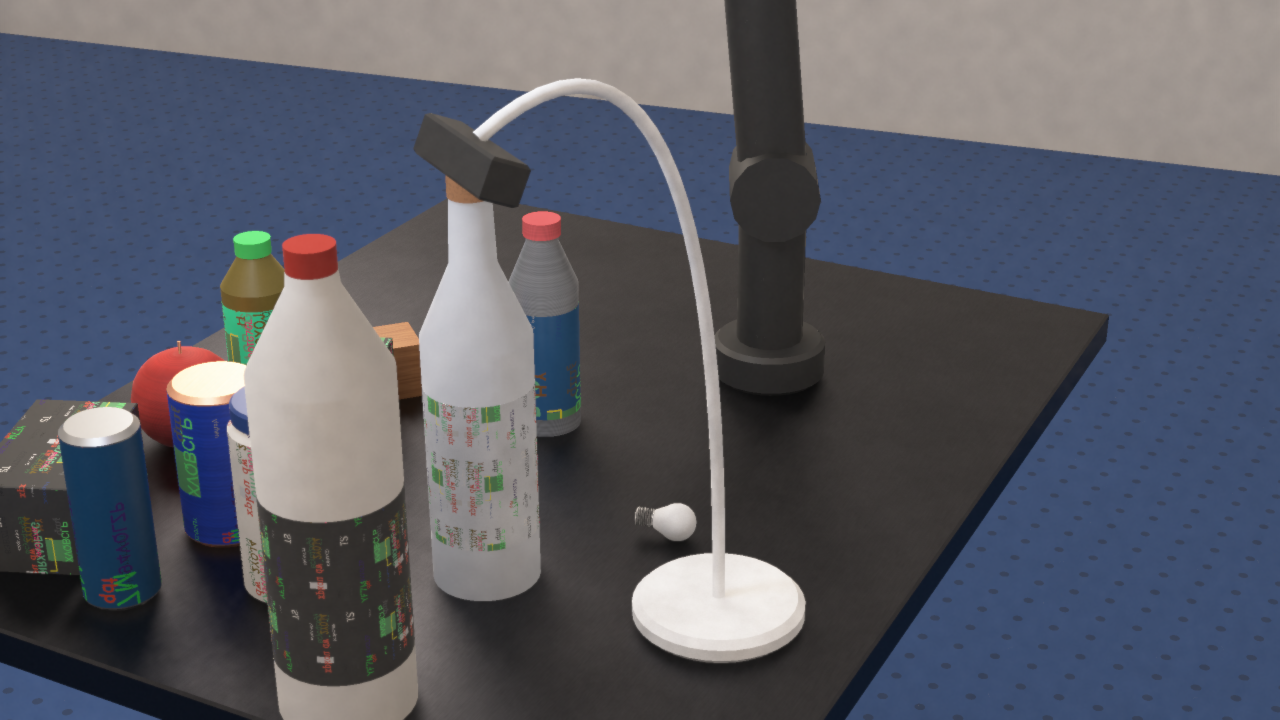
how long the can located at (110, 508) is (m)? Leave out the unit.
0.14
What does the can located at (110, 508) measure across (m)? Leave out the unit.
0.05
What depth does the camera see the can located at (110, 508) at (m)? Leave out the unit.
1.23
